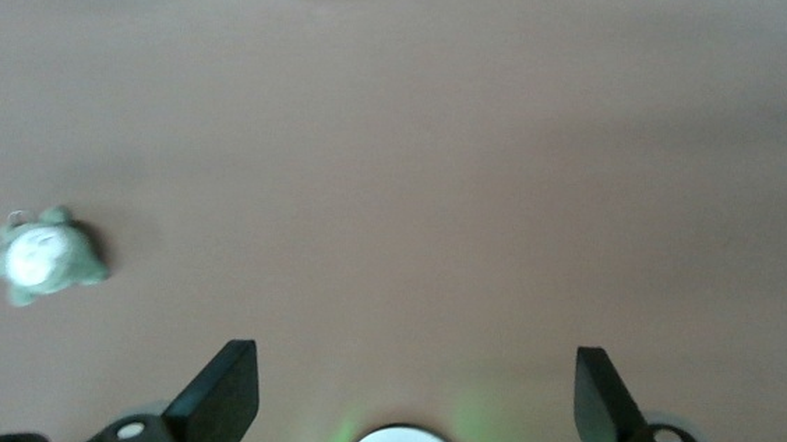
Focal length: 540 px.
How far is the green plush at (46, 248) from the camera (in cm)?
60.6
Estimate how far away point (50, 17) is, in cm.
53.9
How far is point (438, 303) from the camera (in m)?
0.639
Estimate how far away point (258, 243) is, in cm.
62.1
